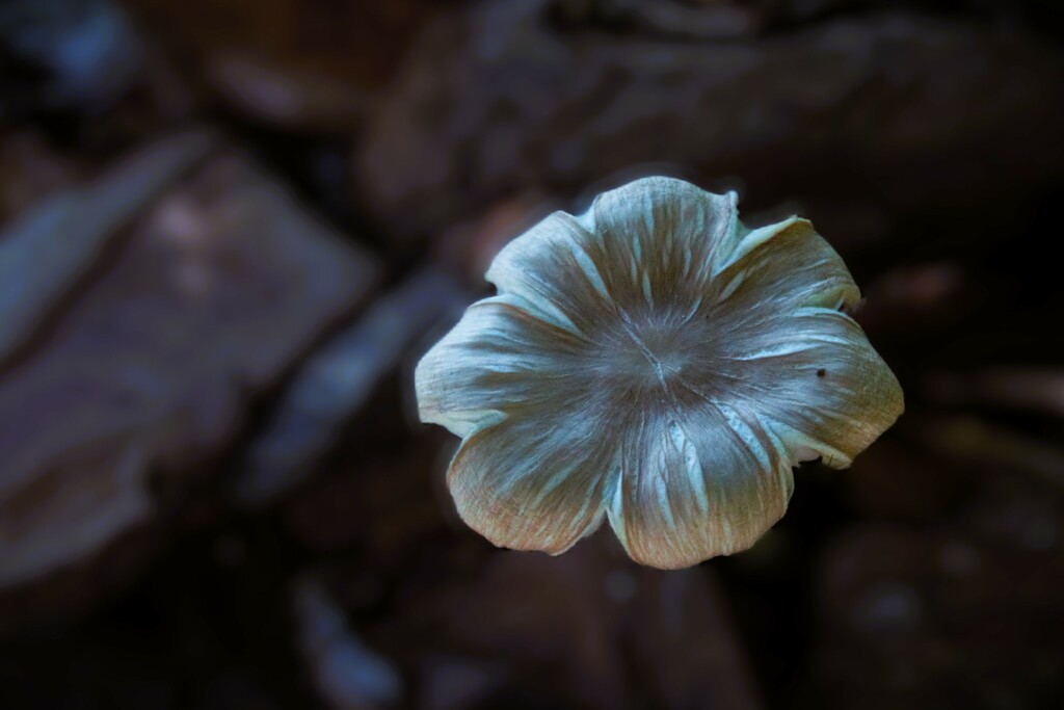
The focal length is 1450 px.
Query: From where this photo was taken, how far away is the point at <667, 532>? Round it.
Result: Around 14 centimetres.
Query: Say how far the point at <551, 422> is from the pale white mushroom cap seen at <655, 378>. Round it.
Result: Around 1 centimetre.
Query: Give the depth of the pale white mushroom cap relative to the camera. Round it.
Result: Around 15 centimetres.
